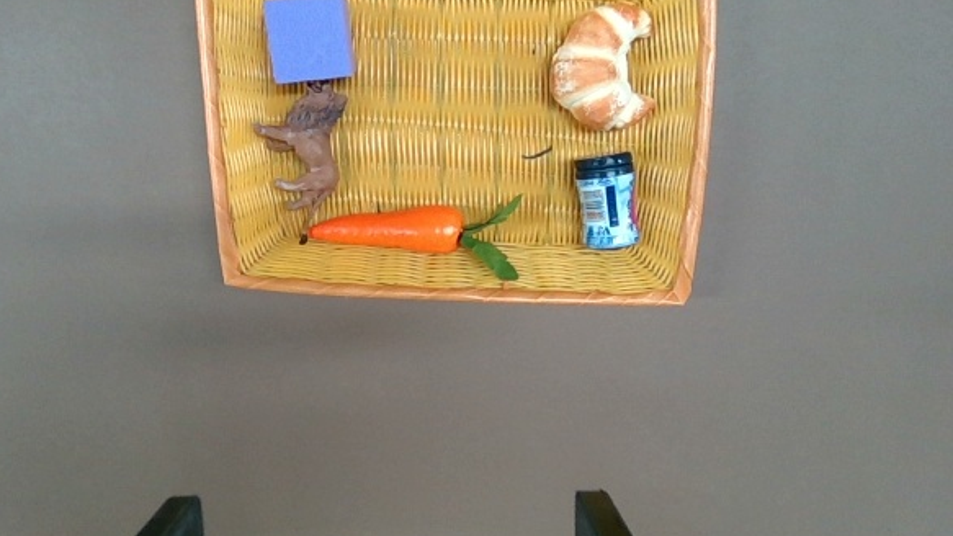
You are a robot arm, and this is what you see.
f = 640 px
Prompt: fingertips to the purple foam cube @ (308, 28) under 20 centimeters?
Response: no

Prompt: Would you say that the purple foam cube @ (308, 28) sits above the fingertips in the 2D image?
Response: yes

